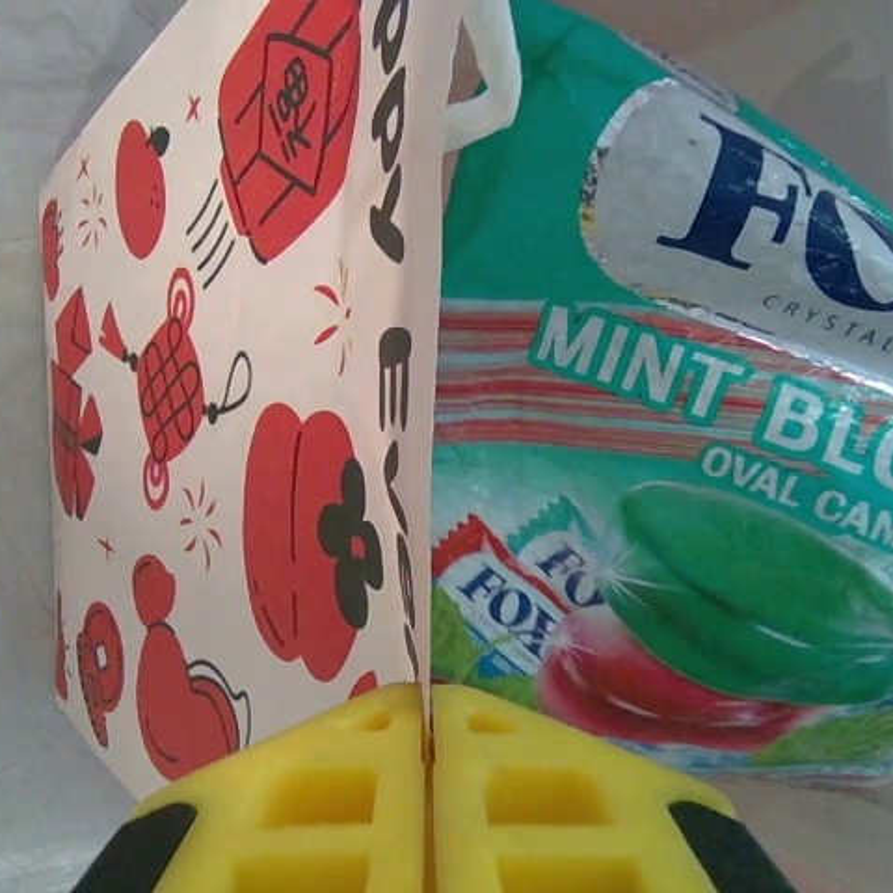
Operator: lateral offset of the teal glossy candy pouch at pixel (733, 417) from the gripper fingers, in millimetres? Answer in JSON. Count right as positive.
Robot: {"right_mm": 45}
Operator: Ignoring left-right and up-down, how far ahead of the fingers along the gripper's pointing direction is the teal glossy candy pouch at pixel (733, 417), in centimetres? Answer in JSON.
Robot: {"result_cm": 3.0}
